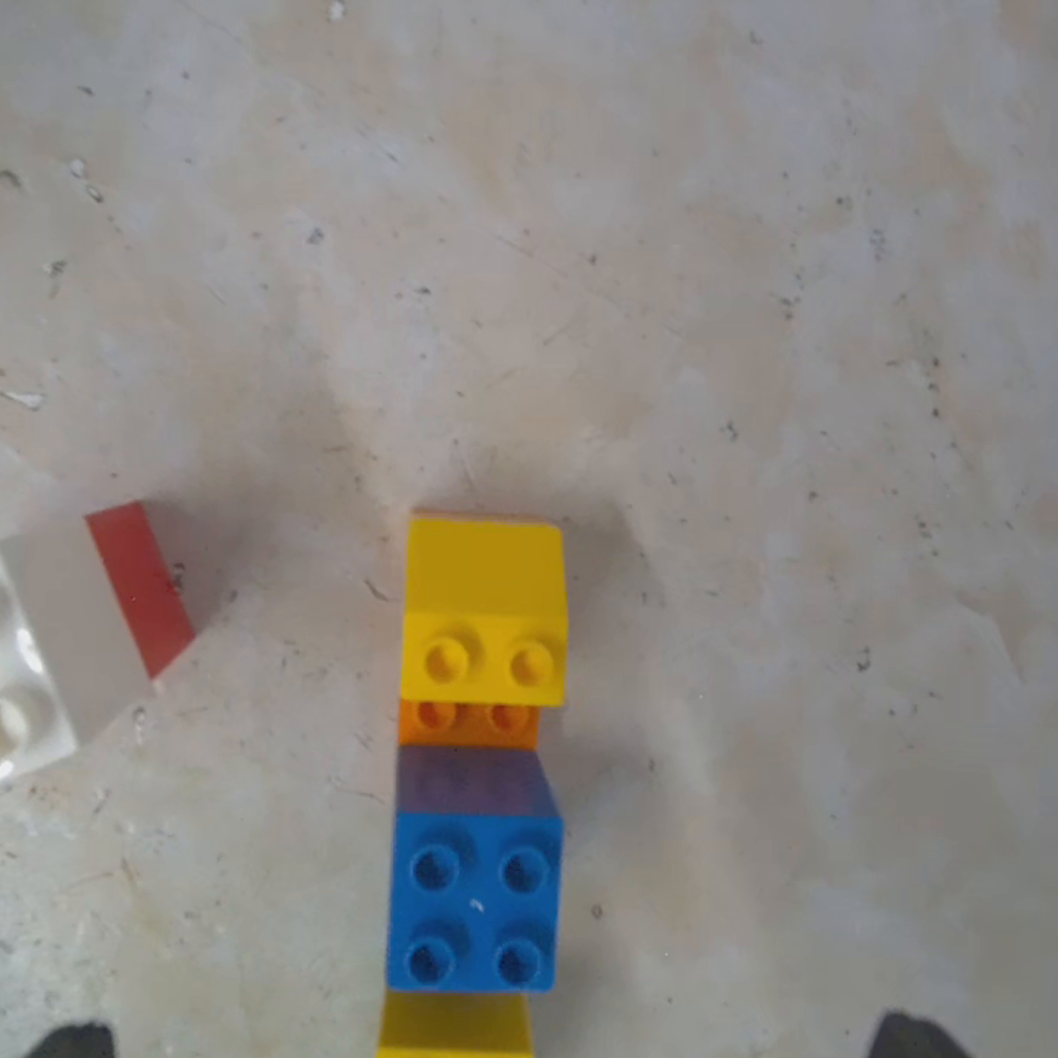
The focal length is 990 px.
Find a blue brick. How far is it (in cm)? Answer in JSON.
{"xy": [476, 811], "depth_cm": 18.3}
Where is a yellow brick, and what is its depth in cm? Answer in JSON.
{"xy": [485, 590], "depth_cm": 19.1}
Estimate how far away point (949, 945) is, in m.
0.241
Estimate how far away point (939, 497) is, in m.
0.233
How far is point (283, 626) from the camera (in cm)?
22.3
